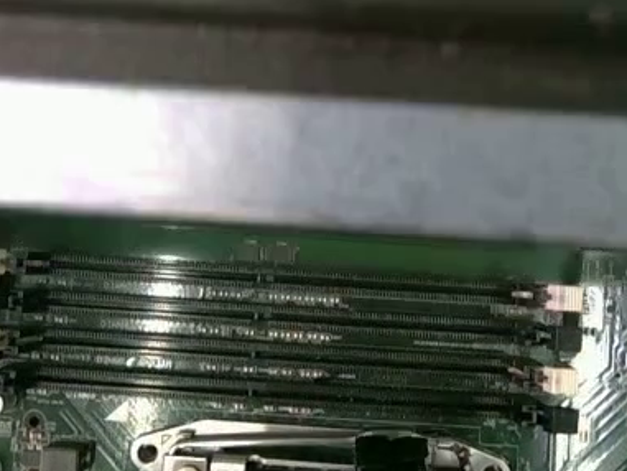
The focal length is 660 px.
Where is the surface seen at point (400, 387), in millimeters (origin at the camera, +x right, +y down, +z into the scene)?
(24, 41, 178)

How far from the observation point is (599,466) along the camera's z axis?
0.176m

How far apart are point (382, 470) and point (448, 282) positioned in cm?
6.0

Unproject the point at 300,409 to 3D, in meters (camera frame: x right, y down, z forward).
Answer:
(-0.003, 0.047, 0.179)

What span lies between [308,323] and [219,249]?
3.2 centimetres

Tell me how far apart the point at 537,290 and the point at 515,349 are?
18 mm

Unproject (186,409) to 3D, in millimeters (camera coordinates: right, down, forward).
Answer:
(-34, 47, 181)

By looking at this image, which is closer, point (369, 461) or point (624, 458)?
point (369, 461)

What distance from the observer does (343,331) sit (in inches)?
7.06

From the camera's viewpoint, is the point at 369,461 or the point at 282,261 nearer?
the point at 369,461

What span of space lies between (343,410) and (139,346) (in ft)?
0.191

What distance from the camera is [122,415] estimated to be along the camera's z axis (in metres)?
0.182

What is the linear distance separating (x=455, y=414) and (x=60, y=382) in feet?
0.354

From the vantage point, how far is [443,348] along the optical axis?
0.582ft

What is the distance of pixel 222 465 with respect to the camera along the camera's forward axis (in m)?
0.175

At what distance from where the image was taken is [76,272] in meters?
0.182

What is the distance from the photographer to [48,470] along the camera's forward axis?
0.176 metres

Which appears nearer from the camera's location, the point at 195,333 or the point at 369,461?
the point at 369,461

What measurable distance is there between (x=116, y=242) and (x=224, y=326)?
0.123 ft

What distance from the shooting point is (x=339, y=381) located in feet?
0.587

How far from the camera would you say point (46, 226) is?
0.597ft
